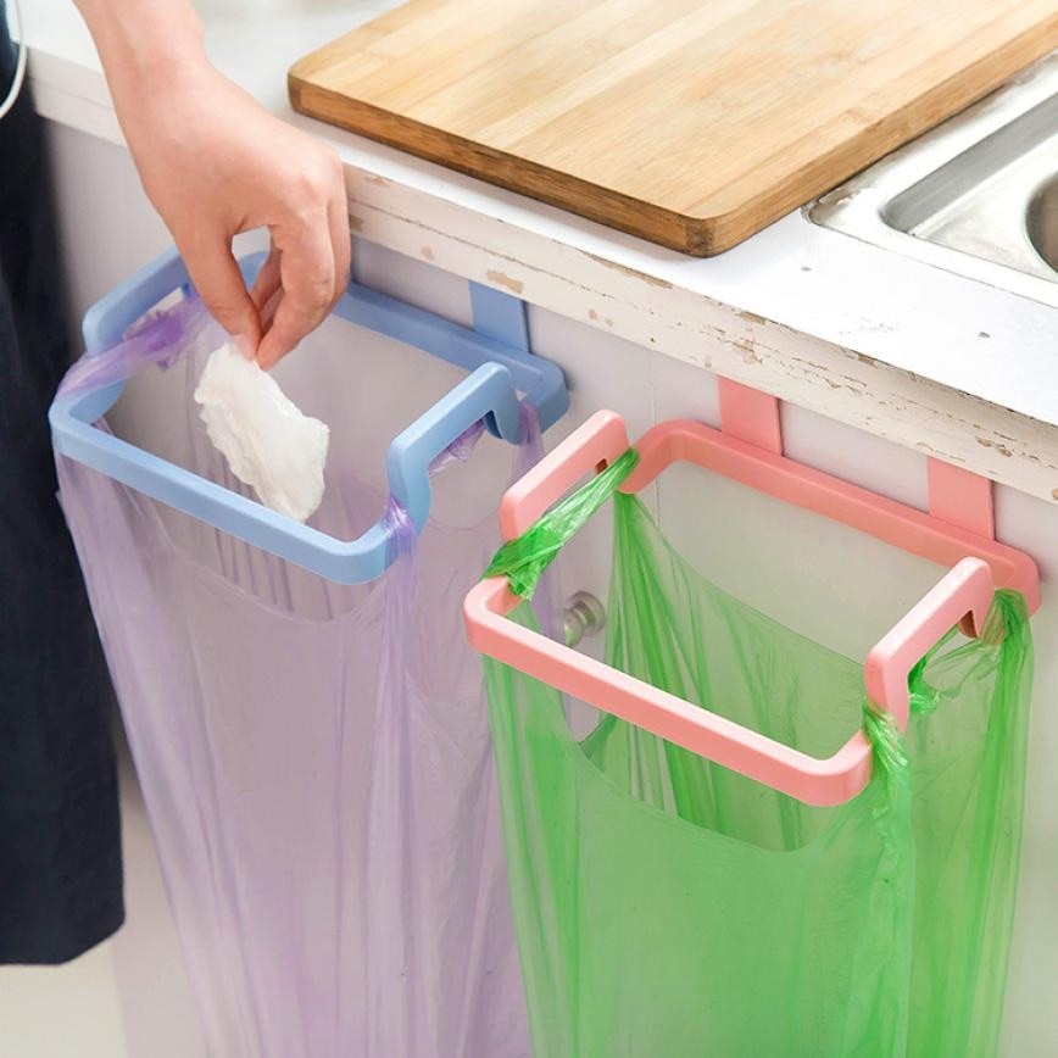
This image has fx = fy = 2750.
How long is the pink plastic bag holder located at x=790, y=488, as best you can tell? (Unit: centimeters) No need to be exact. -> About 22 centimetres
How long is the blue plastic bag holder located at x=404, y=452, measured along its longest visible side? (Unit: centimeters) No need to be exact. -> About 22 centimetres
